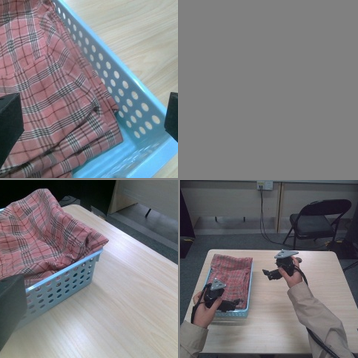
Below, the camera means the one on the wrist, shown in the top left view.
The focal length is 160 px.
is the cloth at (12, 74) further away than 40 centimeters from cam
Return a boolean. -> false
dist the spot at (84, 165) to the cloth at (12, 74)? (Unit: cm) -> 14.1 centimeters
Please tell me the depth of the spot at (144, 34) as seen from the camera. (Unit: cm) -> 32.9 centimeters
Which is farther away in this picture, the spot at (75, 44) or the spot at (84, 165)? -> the spot at (75, 44)
How far away from the viewer does the spot at (45, 143) sit? (Unit: cm) -> 16.1 centimeters
Estimate the camera's range to the spot at (116, 11). (Unit: cm) -> 36.2 centimeters
Please report the distance between the lens and the spot at (50, 36). (Unit: cm) -> 19.5 centimeters
Give the depth of the spot at (117, 63) relative to the camera. (Unit: cm) -> 17.1 centimeters
